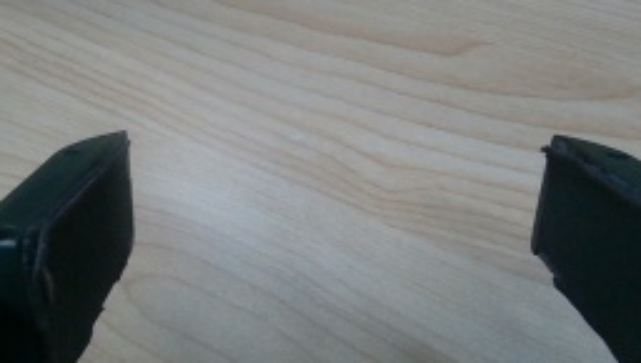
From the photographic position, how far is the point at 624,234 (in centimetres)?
7.9

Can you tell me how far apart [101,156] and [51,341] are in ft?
0.10

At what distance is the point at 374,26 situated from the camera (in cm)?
19.7

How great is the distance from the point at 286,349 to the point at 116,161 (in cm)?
6.3

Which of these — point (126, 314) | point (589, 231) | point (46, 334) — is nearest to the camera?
point (46, 334)

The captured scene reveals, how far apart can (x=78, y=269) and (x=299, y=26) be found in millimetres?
144

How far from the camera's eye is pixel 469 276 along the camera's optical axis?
13.8 centimetres

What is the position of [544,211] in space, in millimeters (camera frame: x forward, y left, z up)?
(100, -39, -5)

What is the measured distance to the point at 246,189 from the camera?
0.15 meters

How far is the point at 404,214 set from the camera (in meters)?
0.15

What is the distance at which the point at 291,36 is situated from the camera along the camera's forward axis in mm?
193

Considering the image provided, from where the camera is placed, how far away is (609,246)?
0.08m

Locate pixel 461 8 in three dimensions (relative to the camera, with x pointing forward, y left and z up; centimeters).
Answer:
(20.4, -5.3, 6.5)

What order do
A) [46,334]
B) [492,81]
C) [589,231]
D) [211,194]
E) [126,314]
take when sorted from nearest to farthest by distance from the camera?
[46,334], [589,231], [126,314], [211,194], [492,81]

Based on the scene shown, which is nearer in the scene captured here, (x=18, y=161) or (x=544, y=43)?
(x=18, y=161)

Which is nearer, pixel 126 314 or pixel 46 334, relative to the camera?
pixel 46 334

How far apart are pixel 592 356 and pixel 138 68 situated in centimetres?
15.5

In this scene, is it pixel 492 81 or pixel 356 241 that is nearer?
pixel 356 241

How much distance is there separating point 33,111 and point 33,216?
123 millimetres

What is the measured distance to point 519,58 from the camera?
0.19m

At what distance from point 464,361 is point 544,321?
0.072ft

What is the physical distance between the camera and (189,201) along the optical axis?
0.490 ft

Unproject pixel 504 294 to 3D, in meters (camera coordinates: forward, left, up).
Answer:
(0.135, -0.043, -0.027)
